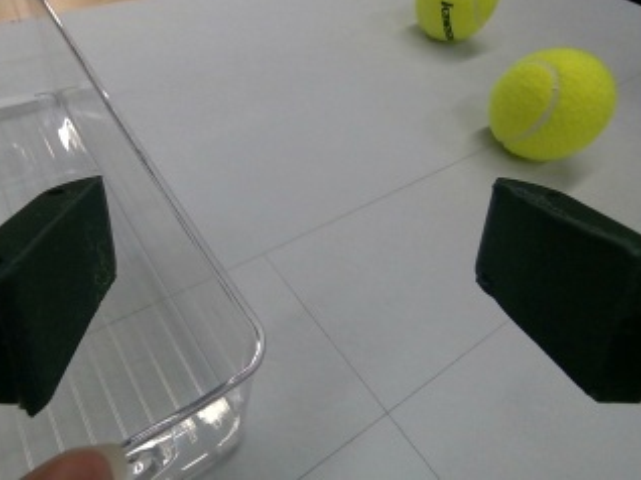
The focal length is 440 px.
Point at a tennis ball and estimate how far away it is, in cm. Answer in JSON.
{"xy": [551, 109], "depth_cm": 24.5}
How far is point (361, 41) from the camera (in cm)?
37.2
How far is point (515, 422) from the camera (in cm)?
17.6
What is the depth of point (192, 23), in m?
0.371
